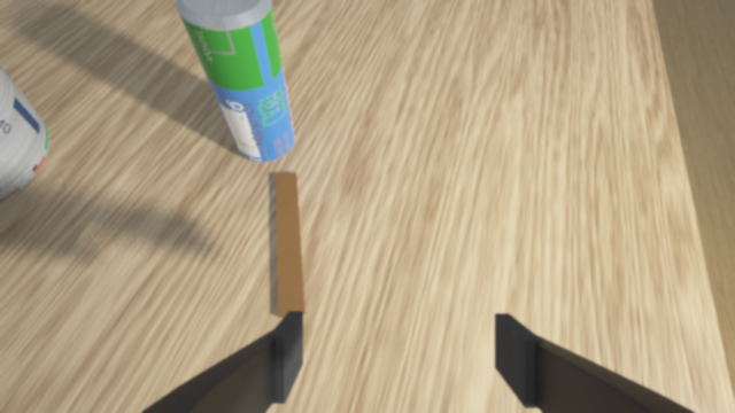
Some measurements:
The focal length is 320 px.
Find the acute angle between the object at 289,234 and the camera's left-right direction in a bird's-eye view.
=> approx. 81°
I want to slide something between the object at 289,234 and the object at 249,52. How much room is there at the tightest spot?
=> approx. 1.4 centimetres
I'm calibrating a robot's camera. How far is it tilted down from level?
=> approx. 62°
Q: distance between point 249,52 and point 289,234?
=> approx. 13.3 centimetres
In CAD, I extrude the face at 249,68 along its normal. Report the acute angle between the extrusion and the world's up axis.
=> approx. 90°
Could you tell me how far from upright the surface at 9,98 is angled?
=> approx. 8°
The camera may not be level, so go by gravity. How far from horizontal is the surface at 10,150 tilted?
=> approx. 80°
